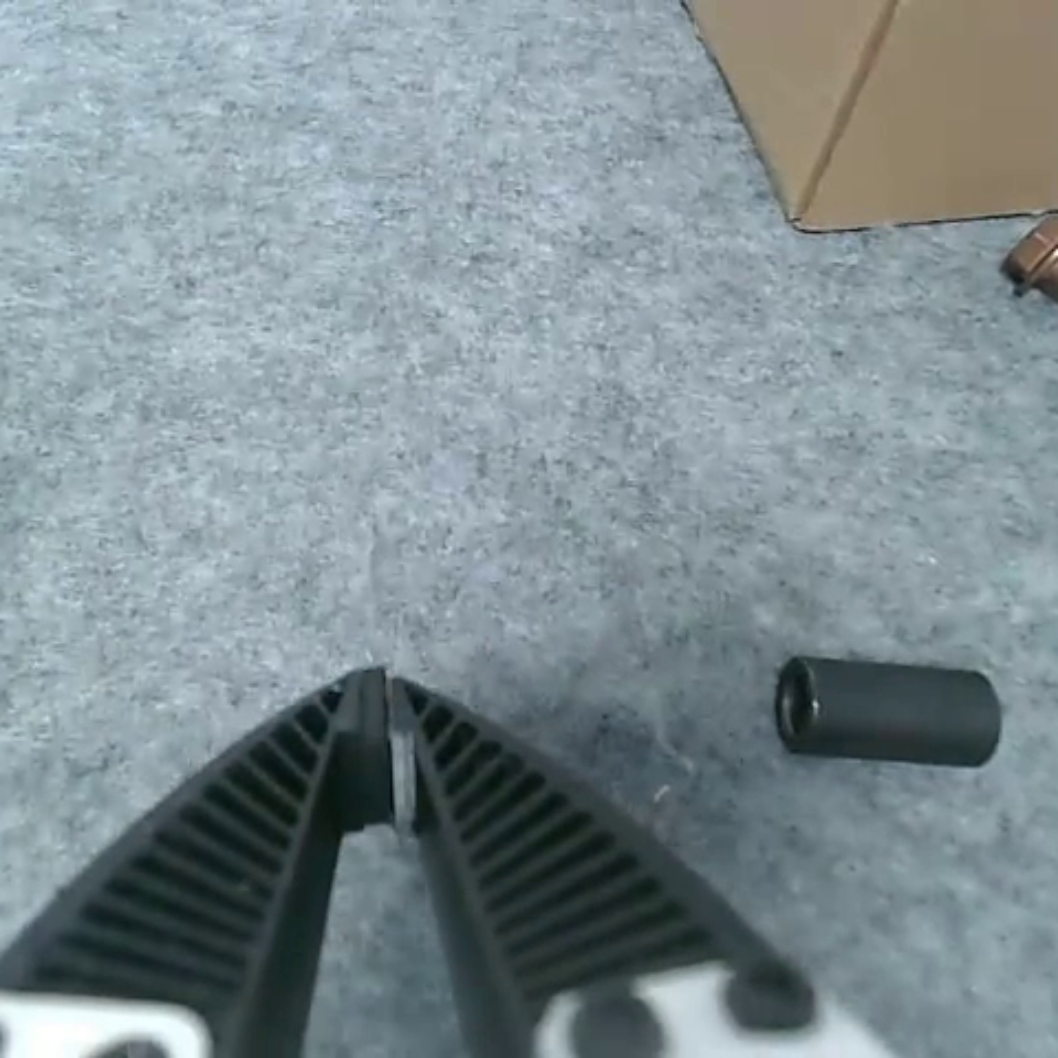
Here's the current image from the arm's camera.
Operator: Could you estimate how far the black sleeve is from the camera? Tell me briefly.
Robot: Somewhere near 0.176 m.
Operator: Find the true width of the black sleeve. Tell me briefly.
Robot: 0.017 m
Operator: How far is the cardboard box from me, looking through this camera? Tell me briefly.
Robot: Maybe 0.226 m.
